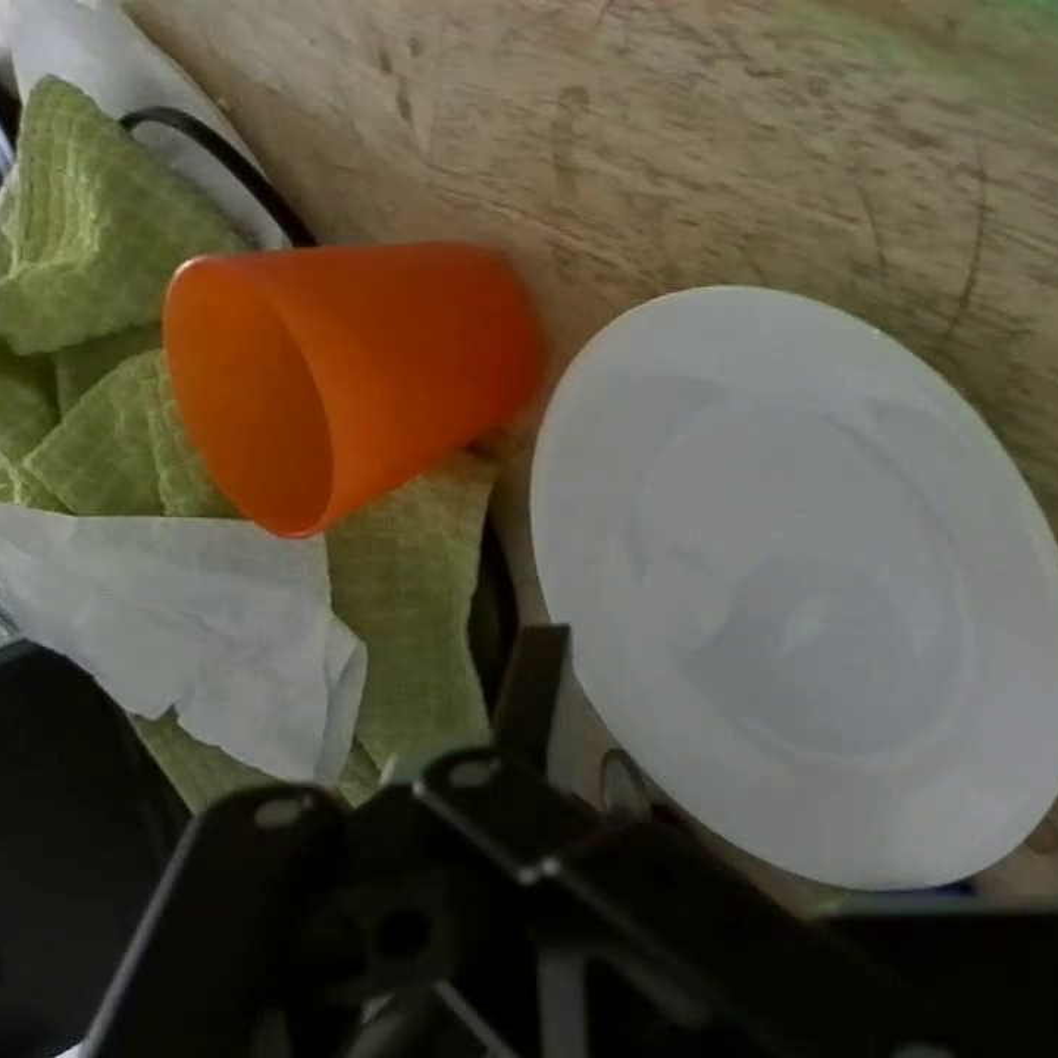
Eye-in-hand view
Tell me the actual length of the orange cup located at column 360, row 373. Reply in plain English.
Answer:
Roughly 0.105 metres.
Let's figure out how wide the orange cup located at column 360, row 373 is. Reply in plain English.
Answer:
0.068 metres or so.
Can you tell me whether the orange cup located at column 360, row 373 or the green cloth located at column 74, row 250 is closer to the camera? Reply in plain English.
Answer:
That would be the orange cup.
